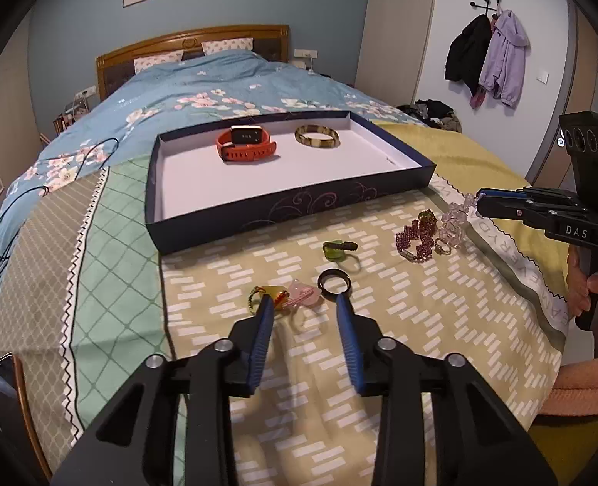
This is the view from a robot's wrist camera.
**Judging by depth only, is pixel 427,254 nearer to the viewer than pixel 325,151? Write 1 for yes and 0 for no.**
1

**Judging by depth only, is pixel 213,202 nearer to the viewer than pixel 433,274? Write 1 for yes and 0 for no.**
0

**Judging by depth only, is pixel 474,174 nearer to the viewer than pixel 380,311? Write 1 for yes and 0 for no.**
0

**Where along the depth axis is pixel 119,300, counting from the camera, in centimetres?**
12.8 cm

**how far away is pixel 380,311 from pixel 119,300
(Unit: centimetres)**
17.9 cm

